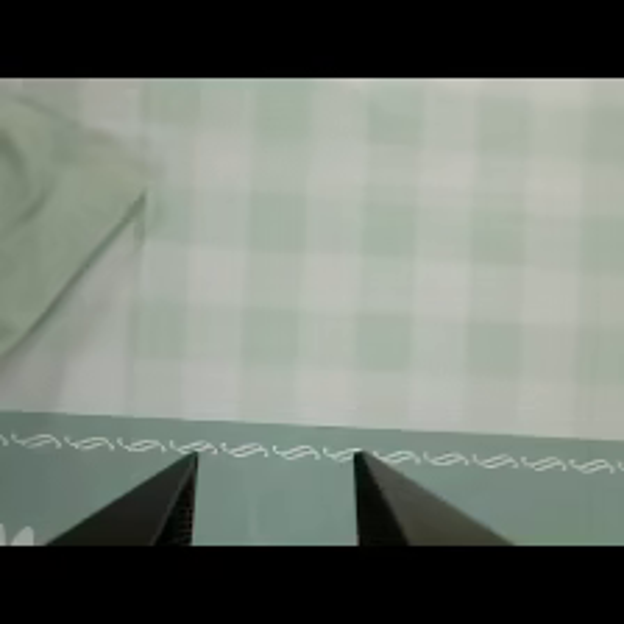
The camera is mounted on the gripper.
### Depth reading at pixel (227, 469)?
about 445 mm

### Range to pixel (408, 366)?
about 459 mm

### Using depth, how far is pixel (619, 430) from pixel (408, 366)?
about 162 mm

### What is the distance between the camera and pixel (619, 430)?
about 466 mm

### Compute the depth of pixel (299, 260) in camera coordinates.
about 457 mm

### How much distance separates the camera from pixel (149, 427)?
about 443 mm

